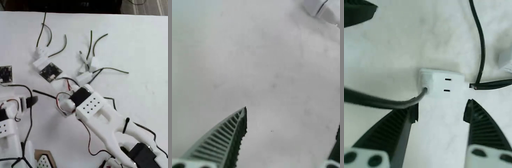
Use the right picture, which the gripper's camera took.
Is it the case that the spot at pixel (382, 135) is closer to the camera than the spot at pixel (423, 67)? yes
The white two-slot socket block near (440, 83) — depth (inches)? 7.2 inches
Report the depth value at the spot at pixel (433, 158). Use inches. 7.9 inches
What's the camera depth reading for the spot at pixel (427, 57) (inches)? 7.1 inches
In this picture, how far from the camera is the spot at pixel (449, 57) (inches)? 7.1 inches
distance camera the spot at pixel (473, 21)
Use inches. 6.8 inches
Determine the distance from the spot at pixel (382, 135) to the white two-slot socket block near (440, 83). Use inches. 4.2 inches
